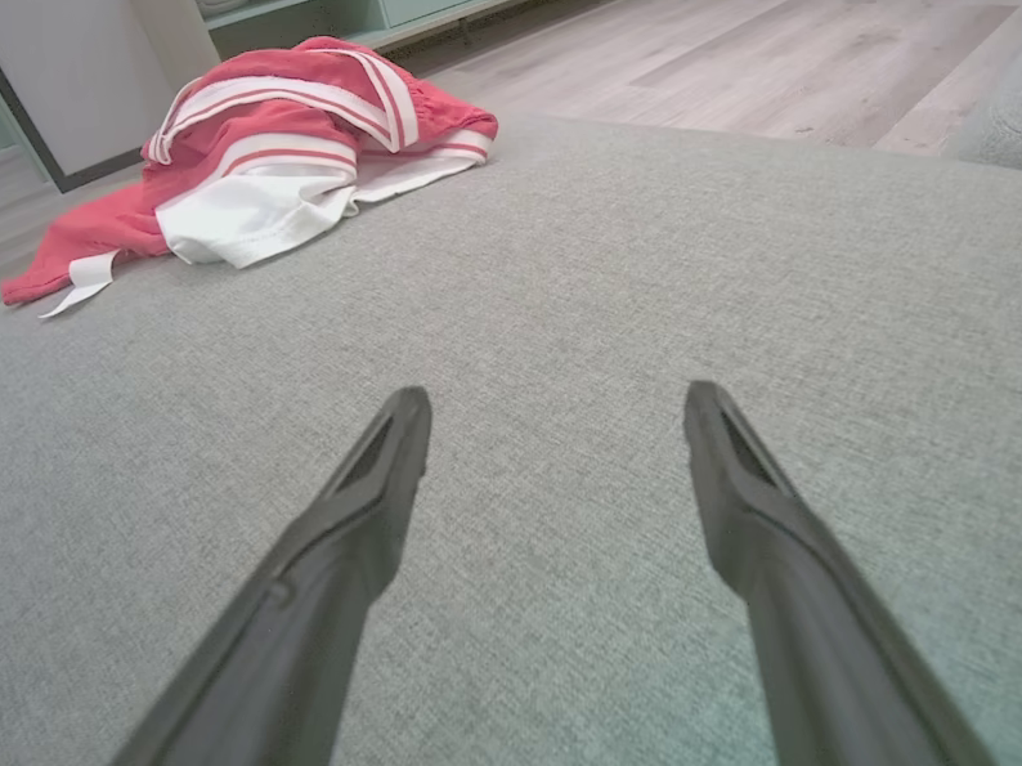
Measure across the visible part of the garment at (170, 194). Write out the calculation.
True size ~ 27.0 cm
Edge pixels: (34, 256), (421, 81)
Apparent size = sqrt((421 - 34)**2 + (256 - 81)**2) = 425 px
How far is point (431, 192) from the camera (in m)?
0.36
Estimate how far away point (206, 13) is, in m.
1.69
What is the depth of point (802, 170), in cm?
31.2
